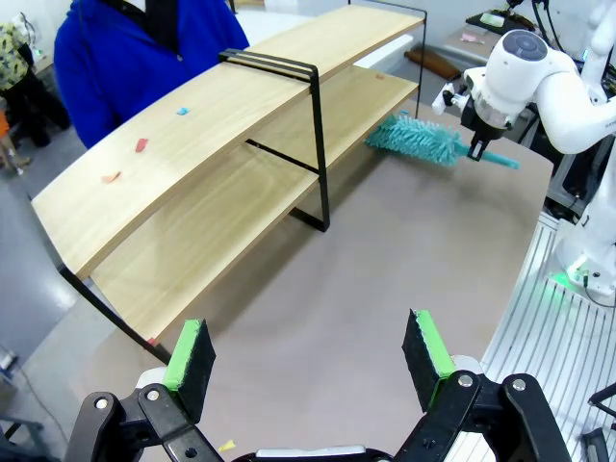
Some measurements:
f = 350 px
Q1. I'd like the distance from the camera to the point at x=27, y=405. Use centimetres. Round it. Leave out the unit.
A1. 123

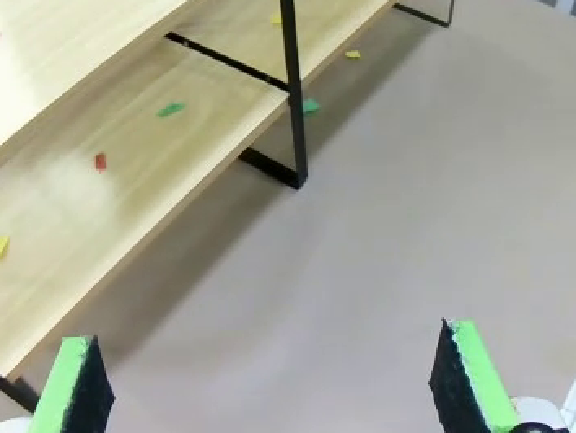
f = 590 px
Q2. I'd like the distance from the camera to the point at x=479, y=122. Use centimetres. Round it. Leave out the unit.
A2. 79

